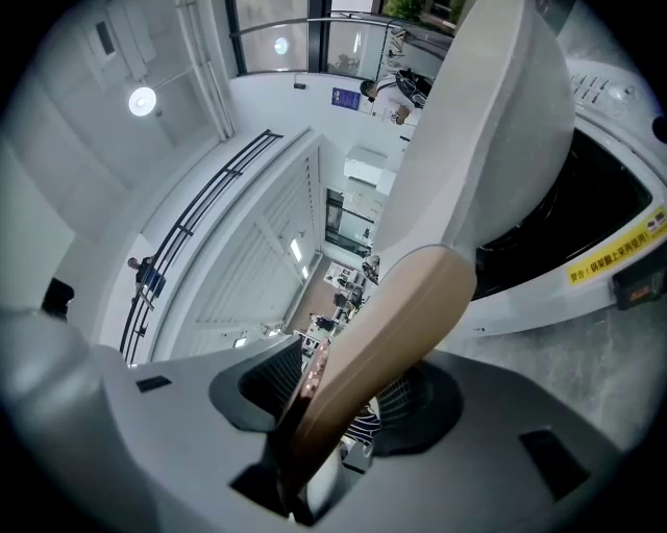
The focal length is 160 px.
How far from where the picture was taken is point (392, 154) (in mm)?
2160

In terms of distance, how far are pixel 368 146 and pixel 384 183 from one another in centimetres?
69.0

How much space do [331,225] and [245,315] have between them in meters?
3.554

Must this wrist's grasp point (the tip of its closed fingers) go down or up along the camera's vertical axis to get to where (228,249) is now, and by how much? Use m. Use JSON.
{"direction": "up", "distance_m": 0.211}

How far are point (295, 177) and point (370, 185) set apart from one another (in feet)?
4.600

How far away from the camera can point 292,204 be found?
3141mm

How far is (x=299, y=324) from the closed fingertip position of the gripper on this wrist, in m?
5.104

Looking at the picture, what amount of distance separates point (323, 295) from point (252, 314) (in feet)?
7.102

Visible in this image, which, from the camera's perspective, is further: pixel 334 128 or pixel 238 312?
pixel 238 312

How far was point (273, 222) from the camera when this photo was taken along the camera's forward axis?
278.8 centimetres

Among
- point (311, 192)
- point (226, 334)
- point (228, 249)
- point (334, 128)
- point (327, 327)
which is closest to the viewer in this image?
point (228, 249)

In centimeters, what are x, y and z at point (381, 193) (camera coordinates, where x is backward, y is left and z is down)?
(-246.7, -82.1, -116.6)

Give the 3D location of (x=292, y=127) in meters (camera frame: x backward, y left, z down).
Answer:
(-2.296, 0.741, -2.450)

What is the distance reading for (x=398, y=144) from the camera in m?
1.948

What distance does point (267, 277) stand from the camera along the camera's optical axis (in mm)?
3490

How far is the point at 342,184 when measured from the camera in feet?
10.533

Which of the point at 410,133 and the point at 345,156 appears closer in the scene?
the point at 410,133

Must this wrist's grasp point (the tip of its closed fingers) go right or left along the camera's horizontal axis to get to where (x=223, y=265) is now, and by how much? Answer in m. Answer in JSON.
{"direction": "left", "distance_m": 1.379}

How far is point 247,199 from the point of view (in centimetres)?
180.3

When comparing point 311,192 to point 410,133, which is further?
point 311,192

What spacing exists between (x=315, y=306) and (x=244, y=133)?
4.878 metres

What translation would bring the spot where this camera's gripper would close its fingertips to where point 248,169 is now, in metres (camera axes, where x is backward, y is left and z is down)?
(-1.726, 1.158, -1.337)

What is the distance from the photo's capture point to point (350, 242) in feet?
16.011

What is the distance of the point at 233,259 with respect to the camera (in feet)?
7.018

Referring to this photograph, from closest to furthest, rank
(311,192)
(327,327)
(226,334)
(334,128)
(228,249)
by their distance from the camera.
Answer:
(228,249)
(334,128)
(226,334)
(311,192)
(327,327)

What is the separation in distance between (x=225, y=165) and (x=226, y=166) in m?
0.033

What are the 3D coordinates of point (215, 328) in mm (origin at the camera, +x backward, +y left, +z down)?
(-2009, 1835, 1033)
